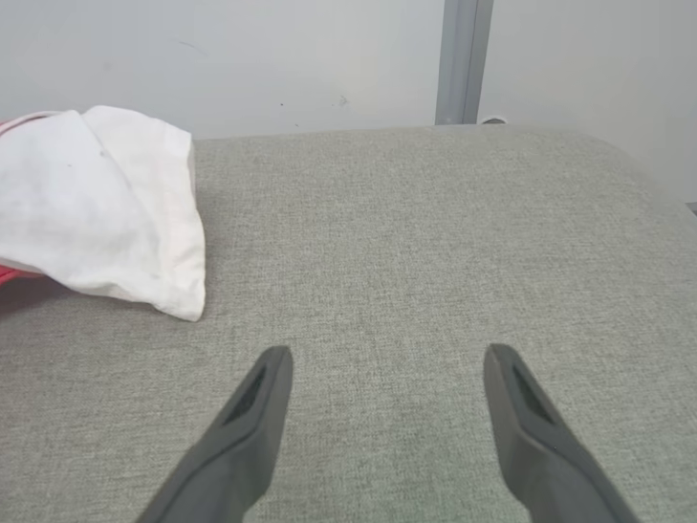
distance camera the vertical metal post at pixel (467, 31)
53.2 cm

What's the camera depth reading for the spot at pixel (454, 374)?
18.8 cm

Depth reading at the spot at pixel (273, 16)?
44.7 cm

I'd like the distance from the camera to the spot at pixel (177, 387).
18.7 cm

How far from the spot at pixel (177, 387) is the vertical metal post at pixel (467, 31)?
50.6 cm

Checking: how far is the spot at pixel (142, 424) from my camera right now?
17.7 cm

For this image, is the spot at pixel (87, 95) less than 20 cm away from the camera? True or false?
false

